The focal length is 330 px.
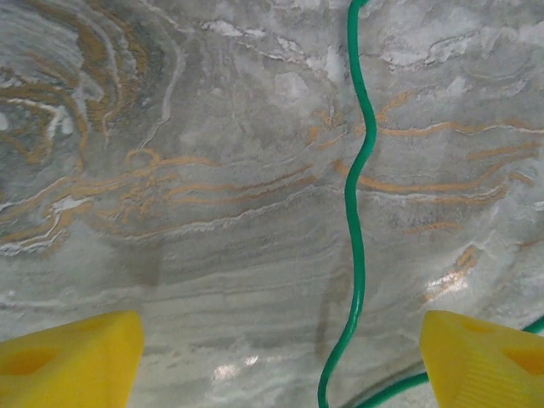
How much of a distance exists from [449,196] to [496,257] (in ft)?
0.082

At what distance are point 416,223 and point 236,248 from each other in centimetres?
5.4

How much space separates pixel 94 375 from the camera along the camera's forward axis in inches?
2.85

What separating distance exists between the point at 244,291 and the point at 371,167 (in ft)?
0.172

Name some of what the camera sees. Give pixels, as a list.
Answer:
- single green cable [354,212]

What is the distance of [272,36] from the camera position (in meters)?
0.092

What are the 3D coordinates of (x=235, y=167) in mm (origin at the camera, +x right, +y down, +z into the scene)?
(-11, -10, 95)

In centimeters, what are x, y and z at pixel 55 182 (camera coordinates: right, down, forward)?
(-6.3, -0.6, 9.4)

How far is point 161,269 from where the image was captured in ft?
0.321

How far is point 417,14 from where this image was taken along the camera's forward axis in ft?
0.303

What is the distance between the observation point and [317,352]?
0.103 metres

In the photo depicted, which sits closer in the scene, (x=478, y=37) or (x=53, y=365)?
(x=53, y=365)

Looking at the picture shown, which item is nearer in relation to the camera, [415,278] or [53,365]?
[53,365]

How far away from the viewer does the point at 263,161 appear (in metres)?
0.095

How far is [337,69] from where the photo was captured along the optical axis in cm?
9.3

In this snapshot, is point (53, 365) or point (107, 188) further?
point (107, 188)

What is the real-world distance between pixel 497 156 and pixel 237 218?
79 millimetres

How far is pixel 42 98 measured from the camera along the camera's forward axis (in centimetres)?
9.1
